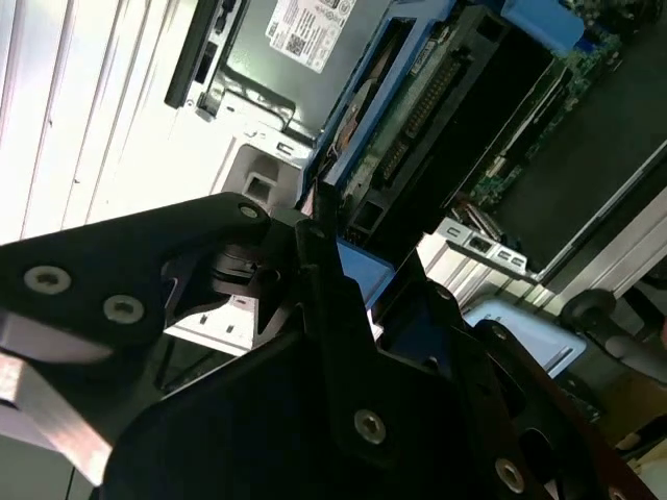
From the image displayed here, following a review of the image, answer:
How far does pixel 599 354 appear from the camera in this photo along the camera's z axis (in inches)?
73.54

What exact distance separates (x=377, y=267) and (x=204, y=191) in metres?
0.394

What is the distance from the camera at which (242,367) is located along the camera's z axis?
0.245 feet

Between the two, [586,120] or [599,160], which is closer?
[599,160]

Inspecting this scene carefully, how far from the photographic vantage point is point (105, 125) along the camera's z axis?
0.440 m

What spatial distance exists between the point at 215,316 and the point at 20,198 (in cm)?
27.4

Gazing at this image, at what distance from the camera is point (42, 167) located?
45.9 centimetres

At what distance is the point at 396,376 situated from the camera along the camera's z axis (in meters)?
0.088

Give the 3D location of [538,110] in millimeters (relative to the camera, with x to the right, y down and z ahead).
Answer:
(189, -125, 375)

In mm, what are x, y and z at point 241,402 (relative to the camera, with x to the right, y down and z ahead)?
(-15, 26, 68)

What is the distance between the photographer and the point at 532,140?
0.459m

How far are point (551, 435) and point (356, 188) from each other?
9.4cm

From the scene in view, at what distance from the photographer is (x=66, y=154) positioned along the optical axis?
17.83 inches

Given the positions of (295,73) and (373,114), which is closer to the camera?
(373,114)

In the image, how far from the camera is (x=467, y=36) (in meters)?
0.113

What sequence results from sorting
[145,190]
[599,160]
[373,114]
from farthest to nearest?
[145,190] > [599,160] > [373,114]

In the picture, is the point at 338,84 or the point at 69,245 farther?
the point at 338,84

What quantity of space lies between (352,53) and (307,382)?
250 mm

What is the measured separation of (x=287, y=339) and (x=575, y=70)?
475 mm

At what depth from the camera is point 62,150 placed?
1.479 ft

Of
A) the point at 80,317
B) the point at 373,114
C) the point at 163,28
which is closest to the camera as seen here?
the point at 80,317

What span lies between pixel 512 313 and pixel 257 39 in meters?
0.488

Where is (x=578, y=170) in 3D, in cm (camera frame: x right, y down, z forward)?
(23.3, -7.3, 38.7)
